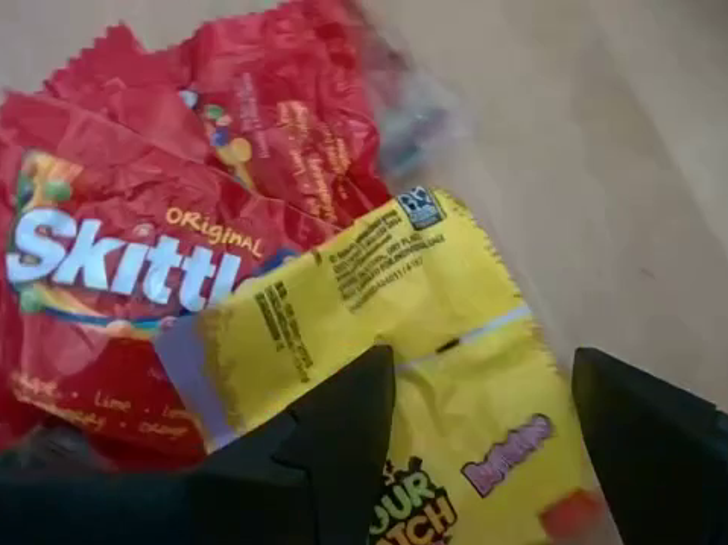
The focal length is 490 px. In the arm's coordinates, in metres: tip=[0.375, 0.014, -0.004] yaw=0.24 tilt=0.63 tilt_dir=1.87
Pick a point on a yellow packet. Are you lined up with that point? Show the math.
Yellow packet: at (405, 365)
Spot straight below the gripper: (482, 359)
Offset right in the image: about -0.016 m
Offset up in the image: about -0.002 m
Image right, in the arm's axes = (cos(yaw), sin(yaw)) = (cos(0.24), sin(0.24)) = (0.971, 0.238)
Image up, in the arm's axes = (-sin(yaw), cos(yaw)) = (-0.238, 0.971)
Move = offset right * image right + offset up * image up = -0.016 * (0.971, 0.238) + (-0.002) * (-0.238, 0.971) = (-0.015, -0.006) m
Target = tip + move = (0.375, 0.014) + (-0.015, -0.006) = (0.360, 0.008) m
Distance to move = sqrt((-0.015)^2 + (-0.006)^2) = 0.016 m
Lined up (within 0.02 m)? 0.016 < 0.02, so yes
